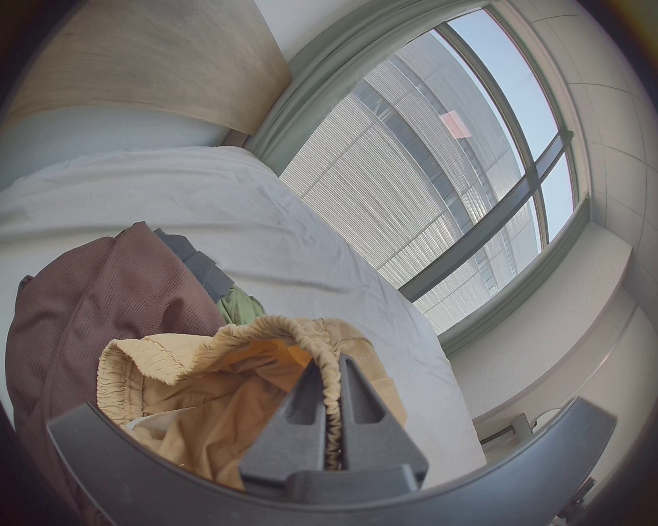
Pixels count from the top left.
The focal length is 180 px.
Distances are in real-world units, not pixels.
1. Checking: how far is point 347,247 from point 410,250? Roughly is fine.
Approx. 640mm
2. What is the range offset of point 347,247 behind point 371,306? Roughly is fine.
Approx. 326mm
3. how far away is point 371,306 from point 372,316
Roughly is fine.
Approx. 60mm
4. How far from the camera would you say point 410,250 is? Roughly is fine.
Approx. 1339mm
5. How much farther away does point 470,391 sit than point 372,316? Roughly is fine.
Approx. 620mm
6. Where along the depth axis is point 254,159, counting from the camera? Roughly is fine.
Approx. 794mm
